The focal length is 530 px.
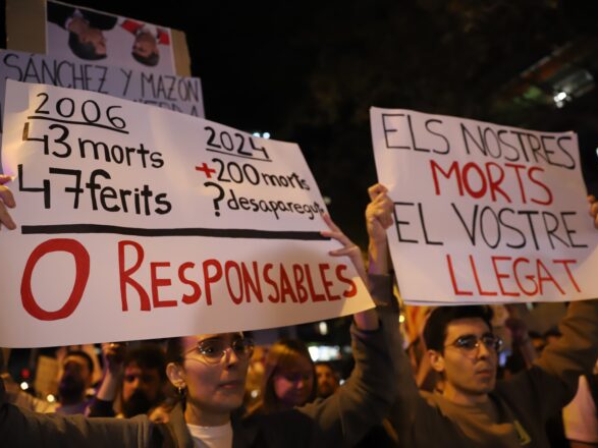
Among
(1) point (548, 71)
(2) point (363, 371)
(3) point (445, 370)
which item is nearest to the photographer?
(2) point (363, 371)

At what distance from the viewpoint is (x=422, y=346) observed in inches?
157

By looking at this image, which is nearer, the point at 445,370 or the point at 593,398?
the point at 445,370

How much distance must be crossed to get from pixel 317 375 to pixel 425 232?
1.59 meters

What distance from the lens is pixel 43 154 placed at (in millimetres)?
1970

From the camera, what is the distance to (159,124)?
2.33 m

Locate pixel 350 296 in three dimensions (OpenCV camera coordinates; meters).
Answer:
(0.23, 0.32, 2.37)

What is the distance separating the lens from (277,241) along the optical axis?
2.36 m

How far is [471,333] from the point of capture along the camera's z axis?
274cm

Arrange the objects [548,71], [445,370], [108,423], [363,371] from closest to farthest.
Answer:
[108,423] < [363,371] < [445,370] < [548,71]

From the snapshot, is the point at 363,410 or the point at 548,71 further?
the point at 548,71

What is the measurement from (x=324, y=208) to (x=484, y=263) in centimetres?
85

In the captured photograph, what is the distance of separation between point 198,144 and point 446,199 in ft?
4.30

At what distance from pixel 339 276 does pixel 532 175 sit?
1490mm

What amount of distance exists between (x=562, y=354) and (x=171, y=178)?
7.69ft

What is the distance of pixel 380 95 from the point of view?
8798 mm

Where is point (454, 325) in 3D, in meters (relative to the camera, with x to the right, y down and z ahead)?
(0.82, 0.53, 2.80)

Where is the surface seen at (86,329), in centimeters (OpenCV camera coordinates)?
(-71, 35, 177)

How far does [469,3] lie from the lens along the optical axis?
6.44 meters

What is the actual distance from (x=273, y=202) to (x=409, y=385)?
3.46 ft

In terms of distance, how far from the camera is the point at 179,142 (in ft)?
7.74

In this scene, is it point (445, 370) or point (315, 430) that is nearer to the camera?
point (315, 430)

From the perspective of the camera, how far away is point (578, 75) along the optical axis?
42.0 ft
